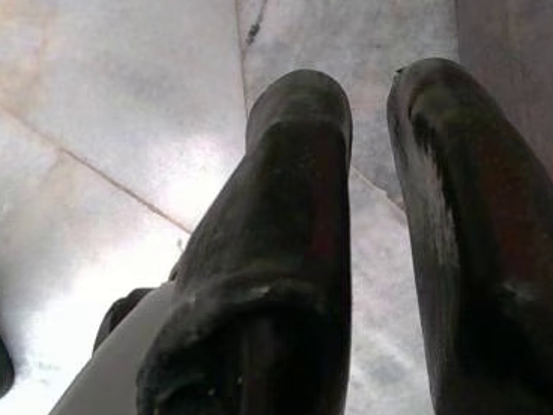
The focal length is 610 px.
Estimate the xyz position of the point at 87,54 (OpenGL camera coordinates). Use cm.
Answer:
(-19.2, 15.7, -64.1)

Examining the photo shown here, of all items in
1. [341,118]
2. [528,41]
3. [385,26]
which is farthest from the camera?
[385,26]

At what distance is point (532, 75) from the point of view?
11.35 inches

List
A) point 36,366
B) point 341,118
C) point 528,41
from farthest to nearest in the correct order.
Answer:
point 36,366 → point 528,41 → point 341,118

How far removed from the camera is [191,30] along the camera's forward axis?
0.633 m

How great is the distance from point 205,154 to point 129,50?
131 millimetres

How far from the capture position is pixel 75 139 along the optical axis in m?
0.649

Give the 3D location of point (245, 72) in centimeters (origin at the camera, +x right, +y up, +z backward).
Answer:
(-3.2, 14.0, -63.4)

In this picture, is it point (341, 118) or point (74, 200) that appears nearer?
point (341, 118)

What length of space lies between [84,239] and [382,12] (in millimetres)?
389

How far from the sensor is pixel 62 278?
0.671 metres

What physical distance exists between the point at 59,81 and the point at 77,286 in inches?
8.31

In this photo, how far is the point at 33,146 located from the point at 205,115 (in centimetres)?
17.5

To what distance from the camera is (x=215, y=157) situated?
25.43 inches

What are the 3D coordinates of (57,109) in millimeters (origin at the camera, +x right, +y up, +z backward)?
(-221, 102, -647)

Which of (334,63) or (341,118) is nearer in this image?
(341,118)

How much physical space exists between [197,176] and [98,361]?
45.1 cm

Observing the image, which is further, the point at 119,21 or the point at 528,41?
the point at 119,21

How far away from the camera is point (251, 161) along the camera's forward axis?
0.077 metres

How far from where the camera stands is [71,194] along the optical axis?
65.7 cm

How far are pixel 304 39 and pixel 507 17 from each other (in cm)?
34.8

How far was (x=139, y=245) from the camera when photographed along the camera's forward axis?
26.08 inches

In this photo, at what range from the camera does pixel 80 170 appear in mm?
653
